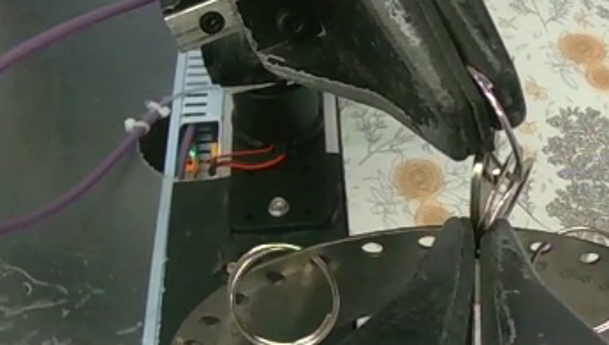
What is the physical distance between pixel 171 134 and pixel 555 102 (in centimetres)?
31.1

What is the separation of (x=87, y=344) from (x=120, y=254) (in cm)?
6.7

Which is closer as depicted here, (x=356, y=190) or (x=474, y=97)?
(x=474, y=97)

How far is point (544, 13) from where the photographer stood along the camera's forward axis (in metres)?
0.697

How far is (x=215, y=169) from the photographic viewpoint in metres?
0.598

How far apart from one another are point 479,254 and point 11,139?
0.567 metres

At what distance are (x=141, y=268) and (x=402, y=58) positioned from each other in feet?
1.432

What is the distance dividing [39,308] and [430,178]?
0.900 ft

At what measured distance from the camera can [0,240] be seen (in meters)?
0.572

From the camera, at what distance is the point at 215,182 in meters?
0.588

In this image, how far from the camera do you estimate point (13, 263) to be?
558mm

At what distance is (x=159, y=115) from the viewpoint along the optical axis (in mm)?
638

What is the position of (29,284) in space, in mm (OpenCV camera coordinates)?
(-171, 71, 546)

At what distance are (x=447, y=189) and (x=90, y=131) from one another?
10.92 inches

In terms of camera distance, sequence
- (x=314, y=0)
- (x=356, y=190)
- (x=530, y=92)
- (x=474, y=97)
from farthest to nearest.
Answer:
(x=530, y=92)
(x=356, y=190)
(x=314, y=0)
(x=474, y=97)

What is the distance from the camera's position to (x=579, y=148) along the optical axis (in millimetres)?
588

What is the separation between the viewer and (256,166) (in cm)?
58.5

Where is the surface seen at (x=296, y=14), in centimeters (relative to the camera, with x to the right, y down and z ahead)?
(-0.1, -3.7, 18.1)

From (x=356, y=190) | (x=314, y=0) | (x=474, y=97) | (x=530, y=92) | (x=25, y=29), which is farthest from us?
(x=25, y=29)

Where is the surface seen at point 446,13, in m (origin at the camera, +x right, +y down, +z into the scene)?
(0.025, -0.028, 0.130)

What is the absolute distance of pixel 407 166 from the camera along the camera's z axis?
58.9cm

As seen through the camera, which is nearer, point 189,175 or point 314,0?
point 314,0
